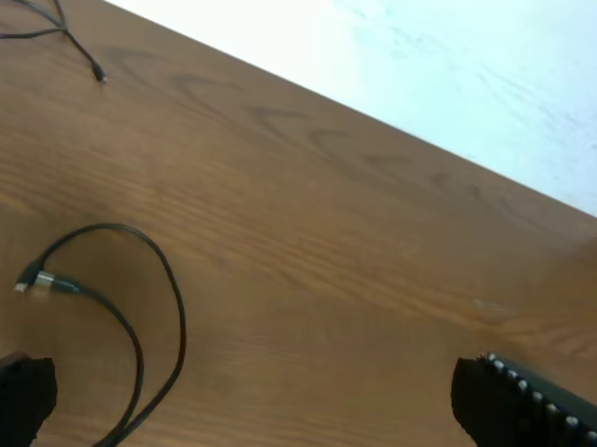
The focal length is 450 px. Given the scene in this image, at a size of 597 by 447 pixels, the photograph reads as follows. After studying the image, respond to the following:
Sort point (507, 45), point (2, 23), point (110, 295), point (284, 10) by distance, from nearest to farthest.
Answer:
point (110, 295) → point (2, 23) → point (284, 10) → point (507, 45)

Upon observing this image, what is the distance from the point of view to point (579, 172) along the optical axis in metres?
0.884

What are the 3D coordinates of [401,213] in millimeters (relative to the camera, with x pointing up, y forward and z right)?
(15, 656, 145)

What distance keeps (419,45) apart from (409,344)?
0.414 meters

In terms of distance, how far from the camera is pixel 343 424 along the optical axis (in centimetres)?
43.3

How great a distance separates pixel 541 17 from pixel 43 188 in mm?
657

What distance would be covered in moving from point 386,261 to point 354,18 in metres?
0.330

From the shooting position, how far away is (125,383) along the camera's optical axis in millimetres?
347

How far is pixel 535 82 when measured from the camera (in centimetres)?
71.3

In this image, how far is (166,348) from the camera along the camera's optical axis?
37.9cm

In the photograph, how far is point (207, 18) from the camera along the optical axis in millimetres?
596

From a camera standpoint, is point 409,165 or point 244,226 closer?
point 244,226

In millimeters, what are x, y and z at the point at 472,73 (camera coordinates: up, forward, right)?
(225, 692, 259)

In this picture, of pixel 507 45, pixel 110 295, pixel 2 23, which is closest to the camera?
pixel 110 295

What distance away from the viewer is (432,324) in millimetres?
571

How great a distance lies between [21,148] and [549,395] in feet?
1.495

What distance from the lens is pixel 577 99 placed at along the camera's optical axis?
74.5cm

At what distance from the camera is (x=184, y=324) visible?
0.397 m

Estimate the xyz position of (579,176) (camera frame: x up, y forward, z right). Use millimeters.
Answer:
(90, 892, 530)

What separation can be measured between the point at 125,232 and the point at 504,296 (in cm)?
54.5

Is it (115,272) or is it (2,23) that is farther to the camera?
(2,23)

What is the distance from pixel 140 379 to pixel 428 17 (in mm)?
572

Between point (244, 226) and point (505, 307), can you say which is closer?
point (244, 226)
